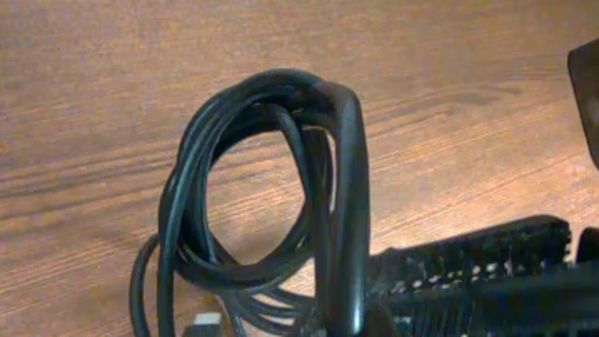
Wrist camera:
proximity winner point x=274, y=50 vs point x=471, y=321 - Point x=471, y=321.
front-most of point x=483, y=314, point x=499, y=169 - Point x=483, y=314.
which farther point x=252, y=336 or point x=189, y=15 - Point x=189, y=15.
point x=354, y=334 camera range - 8 cm.
true distance point x=274, y=50 to point x=471, y=321 - 31 cm.
